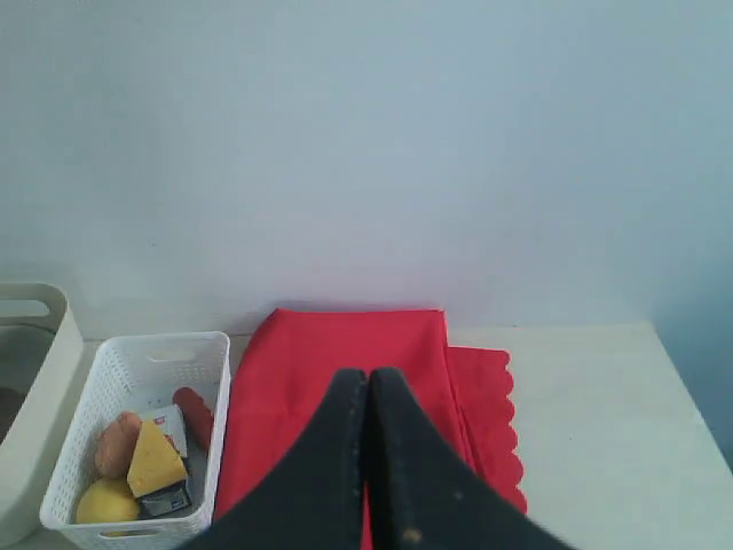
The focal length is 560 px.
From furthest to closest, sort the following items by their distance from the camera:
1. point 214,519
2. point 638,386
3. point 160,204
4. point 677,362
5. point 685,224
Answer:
point 677,362, point 638,386, point 685,224, point 160,204, point 214,519

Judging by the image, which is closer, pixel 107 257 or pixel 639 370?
pixel 107 257

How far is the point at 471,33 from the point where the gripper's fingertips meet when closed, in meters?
0.446

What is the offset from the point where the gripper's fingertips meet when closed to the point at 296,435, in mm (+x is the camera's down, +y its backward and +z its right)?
(174, -525, -79)

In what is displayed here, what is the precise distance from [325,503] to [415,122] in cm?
50.9

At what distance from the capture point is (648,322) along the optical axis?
30.89 inches

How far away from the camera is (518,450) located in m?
0.647

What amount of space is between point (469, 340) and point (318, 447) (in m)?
0.701

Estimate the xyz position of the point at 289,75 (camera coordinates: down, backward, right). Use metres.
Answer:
(-0.162, -0.513, -0.068)

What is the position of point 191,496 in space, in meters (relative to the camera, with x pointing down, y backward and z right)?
(0.252, -0.589, -0.178)

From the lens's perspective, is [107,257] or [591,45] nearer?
[591,45]

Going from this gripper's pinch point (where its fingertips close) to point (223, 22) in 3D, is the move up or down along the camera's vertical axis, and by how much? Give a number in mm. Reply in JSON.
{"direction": "up", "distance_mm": 228}

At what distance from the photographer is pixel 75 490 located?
1.841ft

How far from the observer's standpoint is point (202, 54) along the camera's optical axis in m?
0.498

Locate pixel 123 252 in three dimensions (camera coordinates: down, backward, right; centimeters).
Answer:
(-0.1, -66.0, -28.0)

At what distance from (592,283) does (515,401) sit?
0.593 ft

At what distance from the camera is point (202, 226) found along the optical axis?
2.084 ft

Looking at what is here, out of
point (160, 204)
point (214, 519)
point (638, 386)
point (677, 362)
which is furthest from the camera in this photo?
point (677, 362)

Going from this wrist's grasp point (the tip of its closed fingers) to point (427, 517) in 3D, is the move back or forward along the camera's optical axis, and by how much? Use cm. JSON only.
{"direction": "back", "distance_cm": 5.3}

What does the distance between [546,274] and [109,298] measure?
21.68 inches

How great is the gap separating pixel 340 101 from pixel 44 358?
490 mm

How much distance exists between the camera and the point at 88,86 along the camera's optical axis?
1.690ft

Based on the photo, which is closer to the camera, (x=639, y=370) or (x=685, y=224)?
(x=685, y=224)

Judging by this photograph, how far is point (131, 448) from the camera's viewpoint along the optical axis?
0.573m

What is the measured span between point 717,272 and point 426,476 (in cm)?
77.5

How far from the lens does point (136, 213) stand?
2.033 ft

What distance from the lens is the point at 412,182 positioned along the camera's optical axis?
1.972ft
